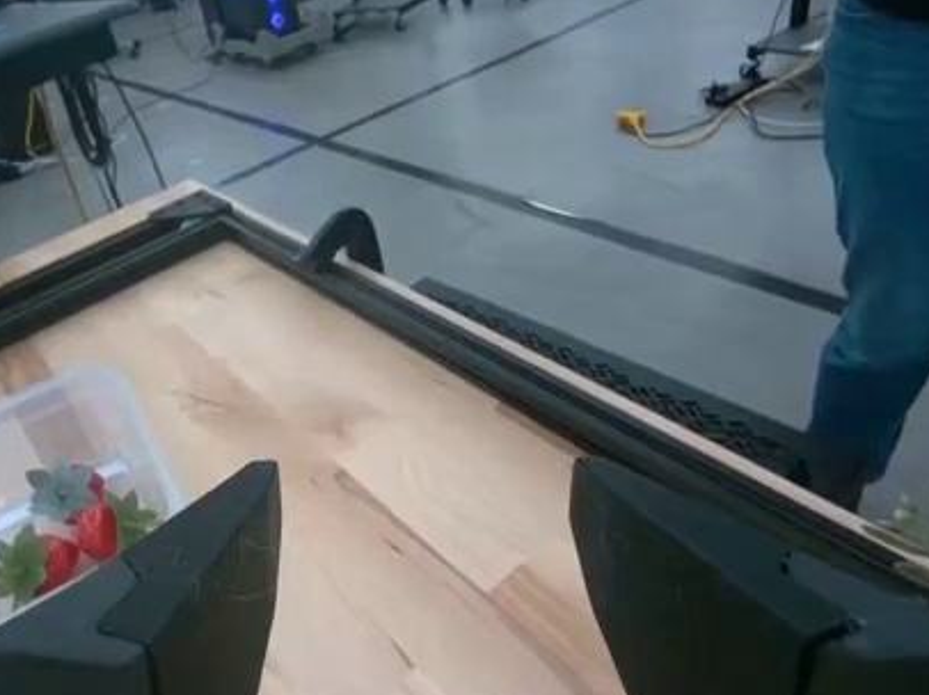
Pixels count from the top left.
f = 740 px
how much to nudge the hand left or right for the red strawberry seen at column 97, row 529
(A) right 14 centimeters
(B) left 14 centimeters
(B) left 14 centimeters
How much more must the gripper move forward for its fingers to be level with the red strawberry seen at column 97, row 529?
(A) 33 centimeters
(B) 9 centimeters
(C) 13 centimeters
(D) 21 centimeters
(D) 21 centimeters
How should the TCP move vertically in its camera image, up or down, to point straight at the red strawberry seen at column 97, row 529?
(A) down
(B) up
(A) down
